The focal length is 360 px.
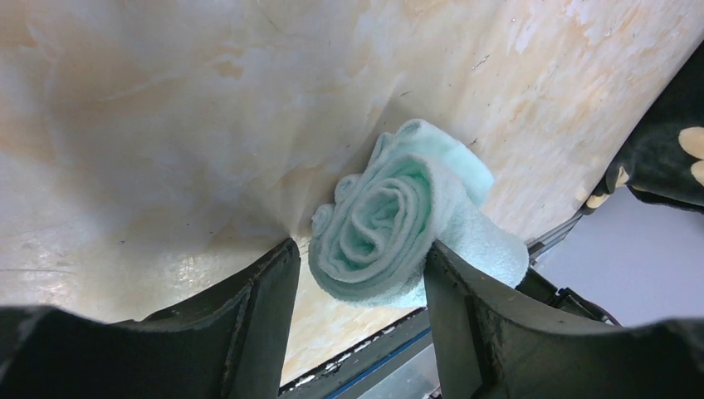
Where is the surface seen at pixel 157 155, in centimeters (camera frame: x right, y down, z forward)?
(-5.1, -1.1, 9.0)

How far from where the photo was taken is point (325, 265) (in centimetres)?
13.9

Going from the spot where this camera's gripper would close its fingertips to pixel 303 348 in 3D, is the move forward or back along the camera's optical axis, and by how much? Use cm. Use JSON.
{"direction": "forward", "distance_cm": 7.8}

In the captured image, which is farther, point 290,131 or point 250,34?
point 290,131

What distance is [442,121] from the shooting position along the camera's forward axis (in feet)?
0.550

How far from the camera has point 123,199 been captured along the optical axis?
91 mm

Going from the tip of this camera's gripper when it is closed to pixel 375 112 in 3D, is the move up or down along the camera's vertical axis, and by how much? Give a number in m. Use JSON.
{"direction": "up", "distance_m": 0.052}

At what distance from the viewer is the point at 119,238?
97 millimetres

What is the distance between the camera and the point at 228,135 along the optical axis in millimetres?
100

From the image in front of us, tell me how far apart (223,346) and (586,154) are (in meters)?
0.462

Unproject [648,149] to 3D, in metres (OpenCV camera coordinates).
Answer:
(0.436, -0.075, 0.531)

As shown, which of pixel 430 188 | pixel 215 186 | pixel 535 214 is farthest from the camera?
pixel 535 214

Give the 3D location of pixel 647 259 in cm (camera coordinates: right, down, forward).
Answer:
(55.0, 11.4, 67.2)

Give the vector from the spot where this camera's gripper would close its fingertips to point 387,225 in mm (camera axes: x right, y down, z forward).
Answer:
(11, -9, -13)

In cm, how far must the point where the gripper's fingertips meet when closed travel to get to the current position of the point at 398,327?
22.0

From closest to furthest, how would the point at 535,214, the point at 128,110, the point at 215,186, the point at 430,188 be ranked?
the point at 128,110 → the point at 215,186 → the point at 430,188 → the point at 535,214

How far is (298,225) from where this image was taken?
0.146 metres

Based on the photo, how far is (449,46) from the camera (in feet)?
0.453

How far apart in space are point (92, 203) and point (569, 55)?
249mm

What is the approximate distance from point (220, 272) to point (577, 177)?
479mm

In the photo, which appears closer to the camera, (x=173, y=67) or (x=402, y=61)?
(x=173, y=67)

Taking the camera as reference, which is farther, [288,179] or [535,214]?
[535,214]

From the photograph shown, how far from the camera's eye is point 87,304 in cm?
10.4

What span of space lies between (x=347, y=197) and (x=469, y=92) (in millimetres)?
79

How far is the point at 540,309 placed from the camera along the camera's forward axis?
7.8cm

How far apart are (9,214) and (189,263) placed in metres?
0.050
